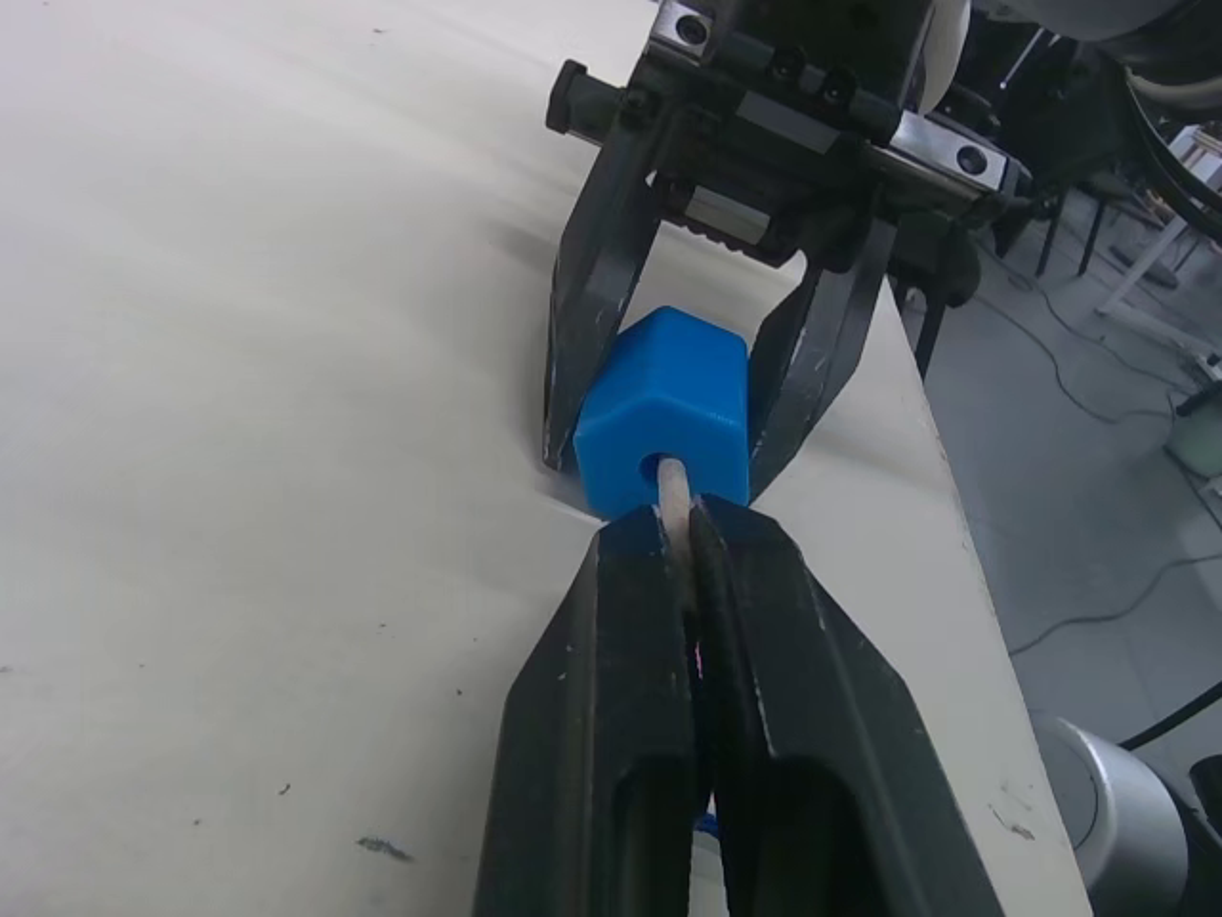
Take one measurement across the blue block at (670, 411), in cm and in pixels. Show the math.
True size ≈ 2.8 cm
Opposite edges: (580, 413), (745, 411)
Apparent size = √((745 - 580)² + (413 - 411)²) = 165 px
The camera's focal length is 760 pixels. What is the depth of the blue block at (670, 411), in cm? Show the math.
Depth = focal length · true size / apparent size = 760 · 2.8 / 165 = 12.9 cm
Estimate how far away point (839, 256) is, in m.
0.149
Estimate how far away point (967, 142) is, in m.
0.144
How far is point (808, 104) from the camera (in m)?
0.140
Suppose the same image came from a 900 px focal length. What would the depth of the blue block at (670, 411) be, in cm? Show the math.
Depth = focal length · true size / apparent size = 900 · 2.8 / 165 = 15.3 cm
